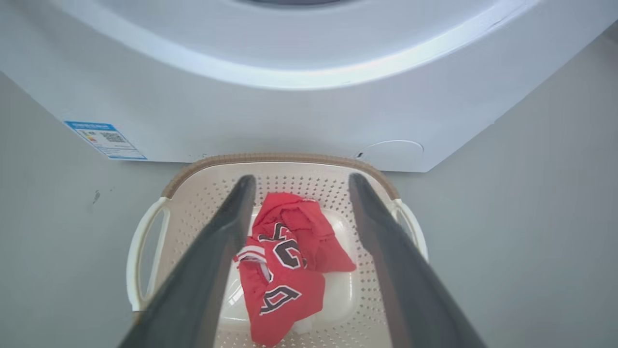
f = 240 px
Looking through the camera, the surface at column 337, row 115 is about 310 mm away.
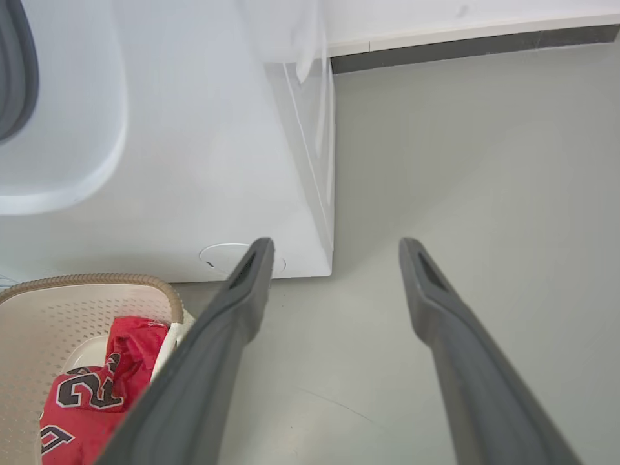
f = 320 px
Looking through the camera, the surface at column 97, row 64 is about 228 mm away.
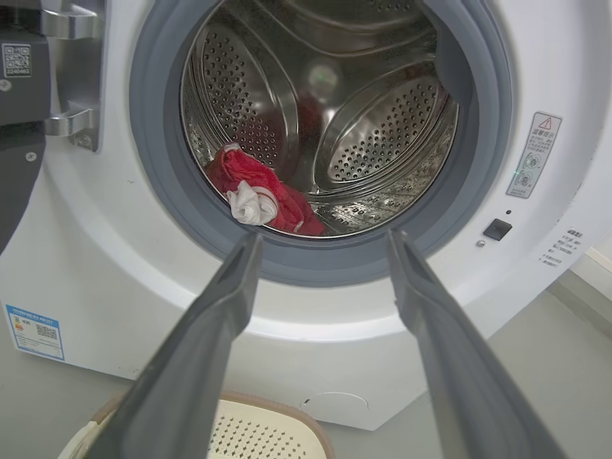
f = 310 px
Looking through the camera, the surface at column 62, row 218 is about 327 mm away.
